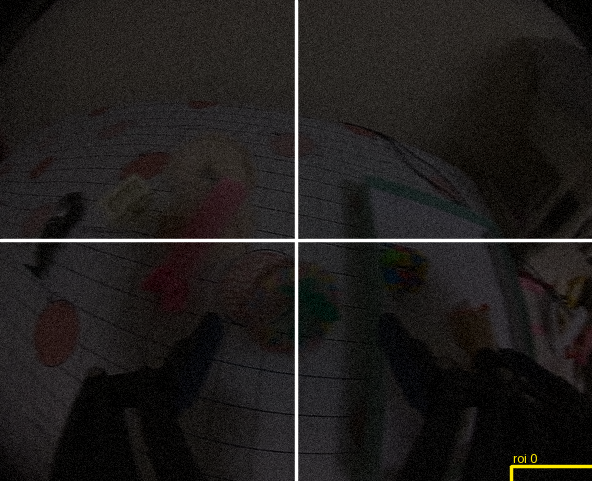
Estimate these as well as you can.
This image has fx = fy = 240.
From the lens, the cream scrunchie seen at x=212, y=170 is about 20.3 centimetres away.
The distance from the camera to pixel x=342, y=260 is 20.9 centimetres.
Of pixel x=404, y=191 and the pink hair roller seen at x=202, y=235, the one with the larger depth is pixel x=404, y=191.
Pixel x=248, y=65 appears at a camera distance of 35.0 centimetres.
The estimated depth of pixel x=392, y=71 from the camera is 33.0 centimetres.
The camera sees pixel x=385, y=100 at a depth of 37.9 centimetres.
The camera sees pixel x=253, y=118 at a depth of 34.8 centimetres.
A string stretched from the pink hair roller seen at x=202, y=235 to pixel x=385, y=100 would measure 42.6 centimetres.
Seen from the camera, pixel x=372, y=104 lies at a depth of 39.2 centimetres.
